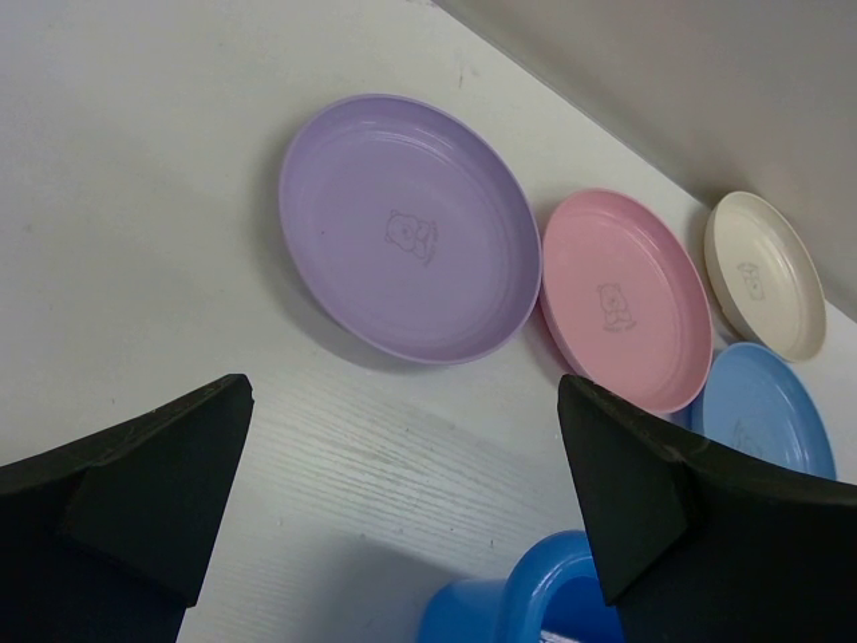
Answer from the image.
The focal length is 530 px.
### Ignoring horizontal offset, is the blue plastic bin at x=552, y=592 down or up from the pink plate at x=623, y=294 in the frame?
Down

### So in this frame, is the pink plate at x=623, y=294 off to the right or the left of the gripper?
Right

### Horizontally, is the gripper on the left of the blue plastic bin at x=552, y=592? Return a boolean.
True

